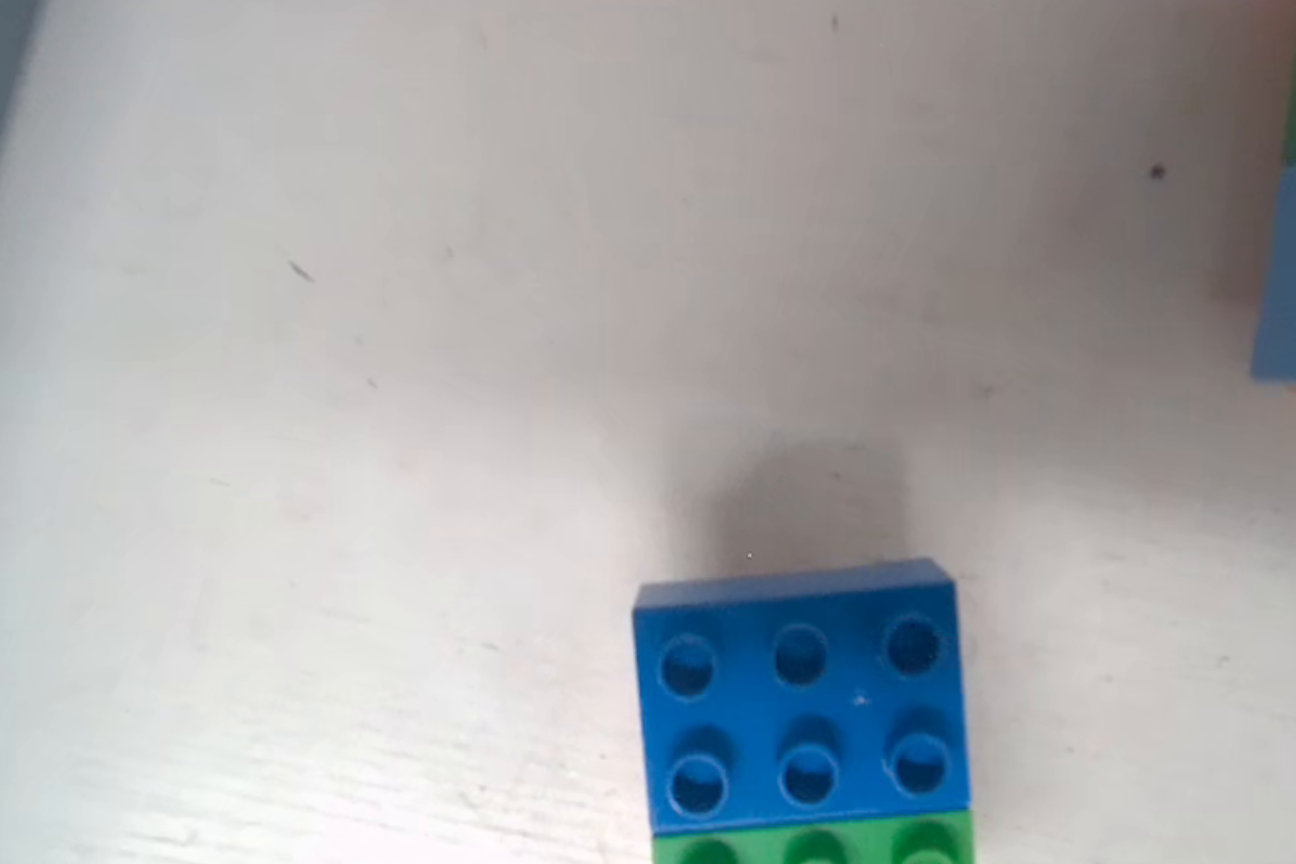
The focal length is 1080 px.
approx. length of the blue brick at (800,681) - 1.8 inches
the blue brick at (800,681) camera range - 6.2 inches
